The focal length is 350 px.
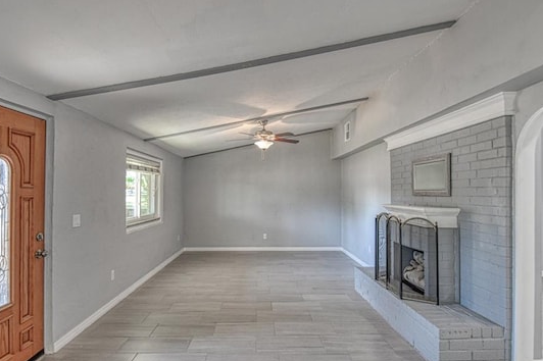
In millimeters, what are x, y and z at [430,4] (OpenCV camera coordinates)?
(1140, -1267, 2523)

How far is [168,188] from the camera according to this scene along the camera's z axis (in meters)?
6.89

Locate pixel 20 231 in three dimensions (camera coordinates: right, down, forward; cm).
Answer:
(-195, 40, 268)

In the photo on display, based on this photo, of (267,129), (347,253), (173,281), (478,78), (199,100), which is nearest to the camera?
(478,78)

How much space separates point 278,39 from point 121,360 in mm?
2886

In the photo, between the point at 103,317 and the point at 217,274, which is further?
the point at 217,274

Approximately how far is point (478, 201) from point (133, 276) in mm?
4356

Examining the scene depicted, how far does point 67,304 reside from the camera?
325 cm

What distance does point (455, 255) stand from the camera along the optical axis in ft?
10.9

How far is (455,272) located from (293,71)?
95.7 inches

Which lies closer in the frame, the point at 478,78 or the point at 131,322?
the point at 478,78

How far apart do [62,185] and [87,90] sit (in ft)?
3.03

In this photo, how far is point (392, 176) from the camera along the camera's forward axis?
484 centimetres

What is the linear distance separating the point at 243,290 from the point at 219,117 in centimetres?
244

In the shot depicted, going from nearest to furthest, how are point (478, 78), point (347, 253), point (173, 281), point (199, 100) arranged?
point (478, 78) < point (199, 100) < point (173, 281) < point (347, 253)

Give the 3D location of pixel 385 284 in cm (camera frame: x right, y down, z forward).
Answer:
(130, 118, 405)

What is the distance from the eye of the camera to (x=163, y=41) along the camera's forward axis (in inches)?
85.2

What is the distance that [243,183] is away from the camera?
825 centimetres

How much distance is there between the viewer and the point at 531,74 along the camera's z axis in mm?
2278

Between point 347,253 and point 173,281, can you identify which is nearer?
point 173,281

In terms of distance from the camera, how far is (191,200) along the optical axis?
27.0 feet

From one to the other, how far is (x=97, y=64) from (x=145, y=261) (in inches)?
151

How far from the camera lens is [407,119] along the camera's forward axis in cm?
395
